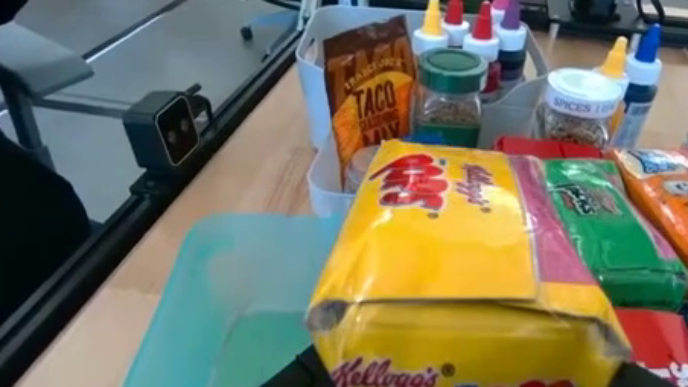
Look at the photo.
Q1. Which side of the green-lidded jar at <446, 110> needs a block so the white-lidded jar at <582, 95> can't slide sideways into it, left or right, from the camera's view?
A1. Right

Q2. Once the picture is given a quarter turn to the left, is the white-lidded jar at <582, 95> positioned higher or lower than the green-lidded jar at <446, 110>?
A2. Higher

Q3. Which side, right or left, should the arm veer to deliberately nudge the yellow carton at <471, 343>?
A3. Right

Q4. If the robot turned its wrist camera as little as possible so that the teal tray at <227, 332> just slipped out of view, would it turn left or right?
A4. Right

